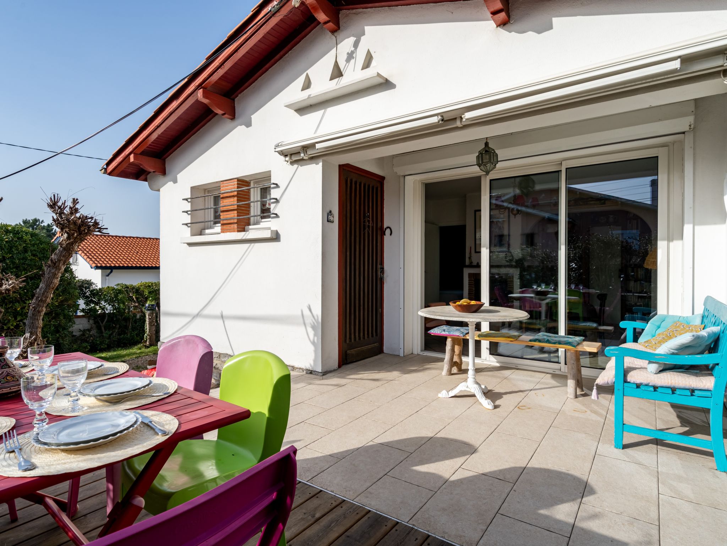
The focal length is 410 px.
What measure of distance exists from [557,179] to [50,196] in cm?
488

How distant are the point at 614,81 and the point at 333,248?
278cm

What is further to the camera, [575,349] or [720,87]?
[575,349]

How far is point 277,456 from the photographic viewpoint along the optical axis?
2.81 feet

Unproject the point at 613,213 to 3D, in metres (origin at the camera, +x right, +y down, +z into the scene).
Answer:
(2.39, -0.56, 3.87)

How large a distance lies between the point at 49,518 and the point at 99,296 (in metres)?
7.03

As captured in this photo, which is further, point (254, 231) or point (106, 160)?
point (106, 160)

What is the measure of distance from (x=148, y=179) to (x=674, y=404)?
22.3 feet

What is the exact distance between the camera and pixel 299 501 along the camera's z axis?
6.30ft

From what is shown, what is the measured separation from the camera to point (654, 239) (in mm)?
3684

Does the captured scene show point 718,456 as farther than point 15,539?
Yes

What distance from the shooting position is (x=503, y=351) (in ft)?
15.0

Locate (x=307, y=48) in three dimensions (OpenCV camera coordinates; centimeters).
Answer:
(-61, -242, 437)

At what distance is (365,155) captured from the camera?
421 centimetres

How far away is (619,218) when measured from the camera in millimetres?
3855

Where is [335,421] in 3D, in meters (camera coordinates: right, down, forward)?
(-0.20, 1.09, 2.97)

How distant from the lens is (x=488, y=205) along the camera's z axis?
180 inches

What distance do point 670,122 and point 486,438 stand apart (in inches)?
117

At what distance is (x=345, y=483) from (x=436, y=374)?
88.9 inches

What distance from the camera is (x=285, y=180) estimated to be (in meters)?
4.53

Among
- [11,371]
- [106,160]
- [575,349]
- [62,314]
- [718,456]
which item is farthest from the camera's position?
[62,314]

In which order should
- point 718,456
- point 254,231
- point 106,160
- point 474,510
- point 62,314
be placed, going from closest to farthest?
point 474,510 < point 718,456 < point 254,231 < point 106,160 < point 62,314

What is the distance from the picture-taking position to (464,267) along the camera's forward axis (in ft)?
24.9
